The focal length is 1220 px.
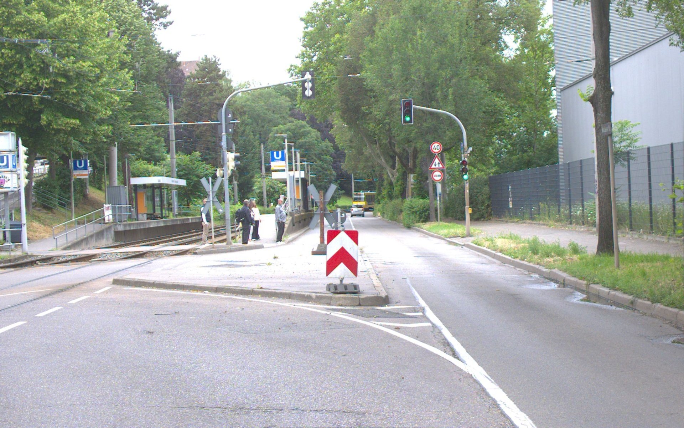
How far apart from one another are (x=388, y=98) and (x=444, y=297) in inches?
2056

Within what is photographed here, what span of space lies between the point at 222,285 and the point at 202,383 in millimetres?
10544

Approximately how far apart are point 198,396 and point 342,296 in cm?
894

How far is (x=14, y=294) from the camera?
22.0 metres

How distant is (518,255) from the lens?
31914 millimetres

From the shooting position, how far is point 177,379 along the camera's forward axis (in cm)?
1073

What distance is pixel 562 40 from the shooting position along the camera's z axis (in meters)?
77.8

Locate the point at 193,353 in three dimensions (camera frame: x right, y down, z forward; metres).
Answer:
(-1.50, 1.47, 12.53)

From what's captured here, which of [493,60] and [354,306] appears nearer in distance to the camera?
[354,306]

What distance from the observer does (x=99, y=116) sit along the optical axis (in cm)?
5691

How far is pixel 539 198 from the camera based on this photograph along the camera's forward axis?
57.8 meters

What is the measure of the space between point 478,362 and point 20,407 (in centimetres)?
485

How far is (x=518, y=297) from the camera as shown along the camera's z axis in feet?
66.5

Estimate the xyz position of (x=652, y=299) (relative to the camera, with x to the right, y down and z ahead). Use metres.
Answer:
(4.47, 1.27, 17.42)

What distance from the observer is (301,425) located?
28.0 ft

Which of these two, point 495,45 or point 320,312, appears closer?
point 320,312

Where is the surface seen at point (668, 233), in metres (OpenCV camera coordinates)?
(9.27, 0.66, 34.39)

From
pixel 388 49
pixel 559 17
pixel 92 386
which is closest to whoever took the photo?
pixel 92 386

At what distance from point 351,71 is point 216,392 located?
64.6m

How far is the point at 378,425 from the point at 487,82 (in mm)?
55625

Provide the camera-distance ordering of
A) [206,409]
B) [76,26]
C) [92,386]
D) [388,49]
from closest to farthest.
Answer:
[206,409], [92,386], [76,26], [388,49]

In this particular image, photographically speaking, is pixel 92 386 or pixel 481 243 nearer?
pixel 92 386

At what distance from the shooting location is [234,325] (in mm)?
15439
